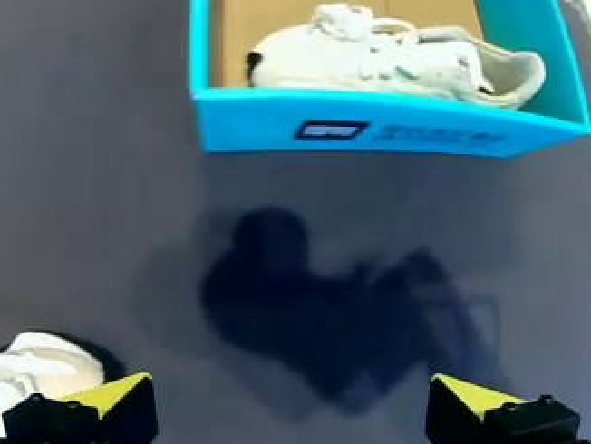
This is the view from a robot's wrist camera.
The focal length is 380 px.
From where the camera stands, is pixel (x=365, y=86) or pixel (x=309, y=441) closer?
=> Pixel (x=365, y=86)
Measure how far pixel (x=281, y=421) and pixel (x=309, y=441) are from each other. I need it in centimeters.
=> Around 4.1 cm
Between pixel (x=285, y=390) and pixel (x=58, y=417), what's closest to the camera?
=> Pixel (x=58, y=417)
